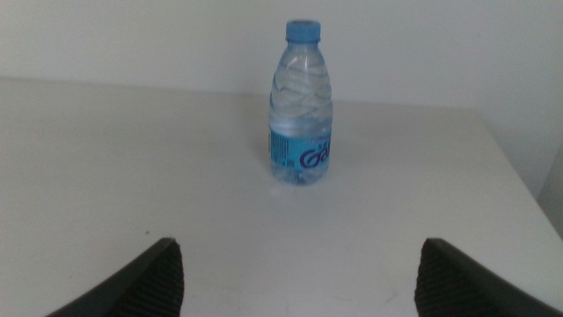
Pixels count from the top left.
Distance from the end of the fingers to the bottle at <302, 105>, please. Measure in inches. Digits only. 10.7
